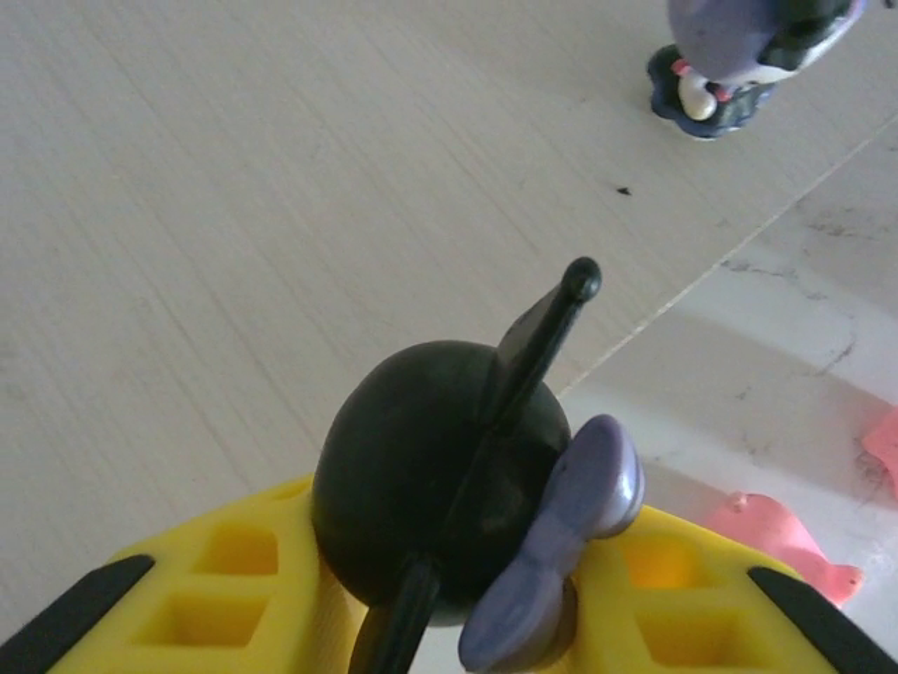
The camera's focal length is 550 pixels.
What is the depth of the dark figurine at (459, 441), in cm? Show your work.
Physical size ≈ 3.1 cm
Endpoints: (411, 348), (517, 552)
Apparent size = √((517 − 411)² + (552 − 348)²) = 230 px
Distance from the camera = focal length × physical size ÷ apparent size = 550 × 3.1 ÷ 230 = 7.4 cm
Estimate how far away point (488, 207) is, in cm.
13.4
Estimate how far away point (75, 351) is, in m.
0.125
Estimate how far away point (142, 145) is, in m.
0.135
